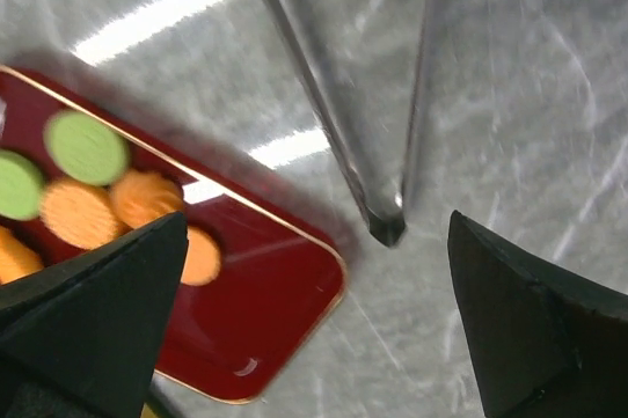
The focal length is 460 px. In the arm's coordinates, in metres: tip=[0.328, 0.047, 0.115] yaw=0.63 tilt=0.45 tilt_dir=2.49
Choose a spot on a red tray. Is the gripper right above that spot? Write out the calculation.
Red tray: pixel (235, 327)
Spot straight below the gripper: (349, 120)
Gap right in the picture ~ -0.077 m
Gap up in the picture ~ -0.155 m
Picture right, in the arm's axes = (cos(yaw), sin(yaw)) = (cos(0.63), sin(0.63)) = (0.808, 0.589)
Picture up, in the arm's axes = (-sin(yaw), cos(yaw)) = (-0.589, 0.808)
Move = gap right * picture right + gap up * picture up = -0.077 * (0.808, 0.589) + (-0.155) * (-0.589, 0.808) = (0.029, -0.171) m
Target = tip + move = (0.328, 0.047) + (0.029, -0.171) = (0.357, -0.124) m
Distance to move = sqrt(0.029**2 + (-0.171)**2) = 0.173 m
Lined up (within 0.02 m)? 0.173 >= 0.02, so no
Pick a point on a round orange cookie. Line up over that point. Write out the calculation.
Round orange cookie: pixel (79, 215)
Spot straight below the gripper: (349, 120)
Gap right in the picture ~ -0.160 m
Gap up in the picture ~ -0.062 m
Picture right, in the arm's axes = (cos(yaw), sin(yaw)) = (cos(0.63), sin(0.63)) = (0.808, 0.589)
Picture up, in the arm's axes = (-sin(yaw), cos(yaw)) = (-0.589, 0.808)
Move = gap right * picture right + gap up * picture up = -0.160 * (0.808, 0.589) + (-0.062) * (-0.589, 0.808) = (-0.093, -0.144) m
Target = tip + move = (0.328, 0.047) + (-0.093, -0.144) = (0.235, -0.097) m
Distance to move = sqrt((-0.093)**2 + (-0.144)**2) = 0.171 m
Lined up before moving (within 0.02 m)? 0.171 >= 0.02, so no
